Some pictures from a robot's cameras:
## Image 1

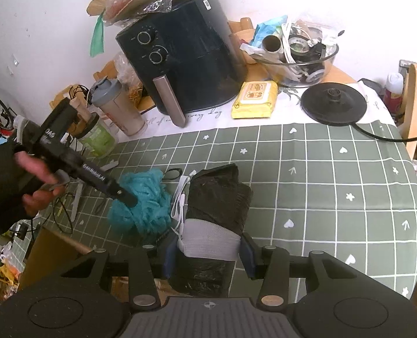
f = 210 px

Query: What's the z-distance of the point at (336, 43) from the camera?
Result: 38.3 centimetres.
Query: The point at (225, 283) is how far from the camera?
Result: It's roughly 12.0 centimetres from the lens.
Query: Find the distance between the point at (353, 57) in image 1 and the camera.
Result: That's 56.8 centimetres.
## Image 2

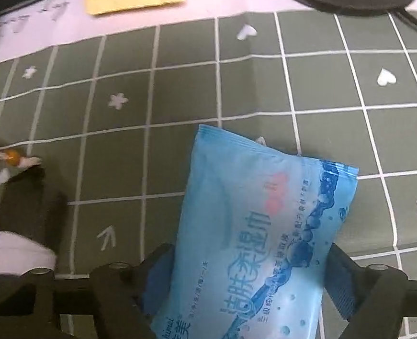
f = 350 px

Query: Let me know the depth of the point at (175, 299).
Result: Its depth is about 12.3 centimetres.
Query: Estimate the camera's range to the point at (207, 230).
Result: Somewhere near 12.3 centimetres.
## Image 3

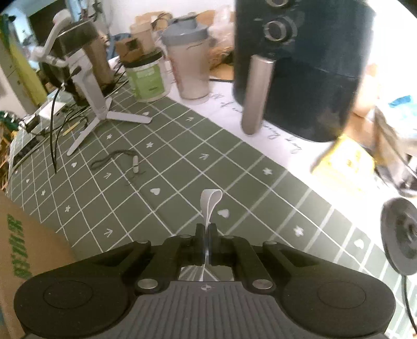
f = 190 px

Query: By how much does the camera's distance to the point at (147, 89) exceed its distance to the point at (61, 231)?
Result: By about 14.3 centimetres.
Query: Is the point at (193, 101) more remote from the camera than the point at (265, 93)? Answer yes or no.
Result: yes
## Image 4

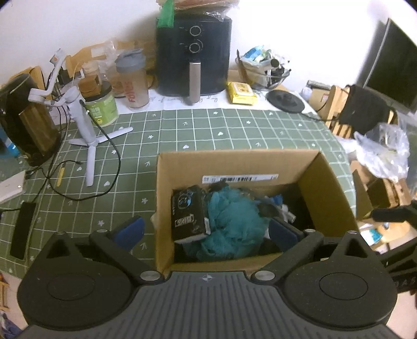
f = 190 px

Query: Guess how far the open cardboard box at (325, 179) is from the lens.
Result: The camera is 27.0 centimetres from the open cardboard box at (325, 179).
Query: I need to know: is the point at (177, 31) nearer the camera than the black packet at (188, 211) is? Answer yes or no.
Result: no
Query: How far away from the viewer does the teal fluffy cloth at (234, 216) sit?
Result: About 25.8 centimetres from the camera.
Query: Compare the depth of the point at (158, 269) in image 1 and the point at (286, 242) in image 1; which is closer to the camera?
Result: Looks like the point at (158, 269) in image 1.
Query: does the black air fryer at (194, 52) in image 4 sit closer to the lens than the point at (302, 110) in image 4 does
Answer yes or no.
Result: yes
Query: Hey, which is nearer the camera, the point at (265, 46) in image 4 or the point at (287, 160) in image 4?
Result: It's the point at (287, 160) in image 4.
